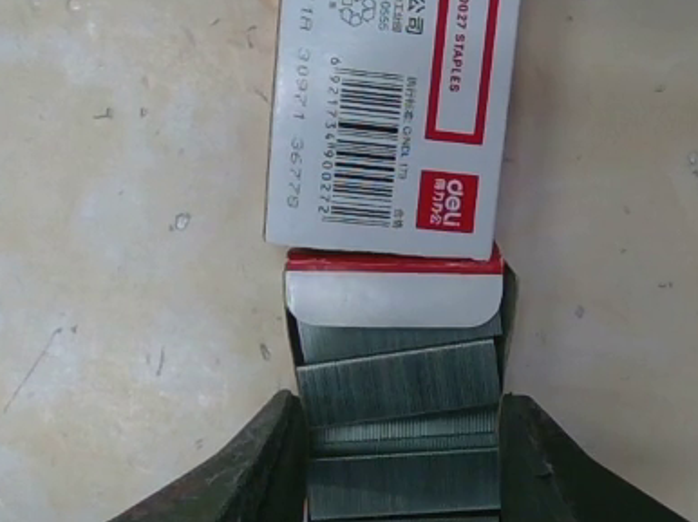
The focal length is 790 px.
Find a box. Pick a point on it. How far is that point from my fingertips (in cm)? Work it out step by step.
Where the fingertips would meet: at (411, 408), depth ≈ 14.9 cm
Box: at (396, 13), depth ≈ 12.5 cm
Ahead = object depth − fingertip depth = 12.5 − 14.9 = -2.4 cm
Right of the fingertips ≈ -0.2 cm
Down from the fingertips ≈ -6.6 cm
Distance = √(ahead² + right² + down²) = √((-2.4)² + (-0.2)² + (-6.6)²) = 7.0 cm
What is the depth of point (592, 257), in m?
0.150
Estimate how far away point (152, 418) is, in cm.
14.9
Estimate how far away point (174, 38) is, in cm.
13.6
